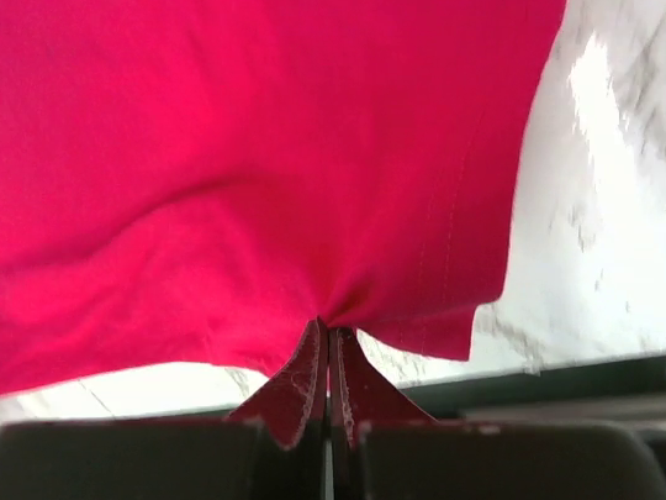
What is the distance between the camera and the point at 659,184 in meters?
0.180

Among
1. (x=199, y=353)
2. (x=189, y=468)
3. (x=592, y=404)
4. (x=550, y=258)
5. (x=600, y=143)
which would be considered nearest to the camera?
(x=189, y=468)

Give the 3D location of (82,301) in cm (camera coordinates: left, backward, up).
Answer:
(16.5, -31.5, -3.4)

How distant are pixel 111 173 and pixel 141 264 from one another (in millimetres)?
54

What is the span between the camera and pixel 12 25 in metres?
0.250

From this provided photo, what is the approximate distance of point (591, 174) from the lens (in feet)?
0.615

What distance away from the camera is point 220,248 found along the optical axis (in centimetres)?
25.8

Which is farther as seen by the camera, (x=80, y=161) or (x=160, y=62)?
(x=80, y=161)

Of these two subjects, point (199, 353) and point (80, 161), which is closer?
point (80, 161)

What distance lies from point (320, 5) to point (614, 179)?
133 millimetres

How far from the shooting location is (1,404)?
439 millimetres

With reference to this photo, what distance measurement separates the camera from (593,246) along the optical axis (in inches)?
7.79

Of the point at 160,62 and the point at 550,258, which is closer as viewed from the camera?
the point at 550,258

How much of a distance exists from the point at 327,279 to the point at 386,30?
0.112 m

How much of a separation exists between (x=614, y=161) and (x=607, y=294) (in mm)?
58

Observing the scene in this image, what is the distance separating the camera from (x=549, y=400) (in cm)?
23.6

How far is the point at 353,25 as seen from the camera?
0.191 m

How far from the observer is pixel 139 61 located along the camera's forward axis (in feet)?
0.766

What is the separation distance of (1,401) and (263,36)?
42.8 centimetres

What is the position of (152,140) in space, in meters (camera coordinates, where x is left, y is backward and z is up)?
(0.093, -0.249, 0.056)

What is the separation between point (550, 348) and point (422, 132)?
117 millimetres

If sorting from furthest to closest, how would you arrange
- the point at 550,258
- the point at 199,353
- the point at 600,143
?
the point at 199,353 > the point at 550,258 > the point at 600,143

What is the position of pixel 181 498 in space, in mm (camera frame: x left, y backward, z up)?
(10, -30, -16)
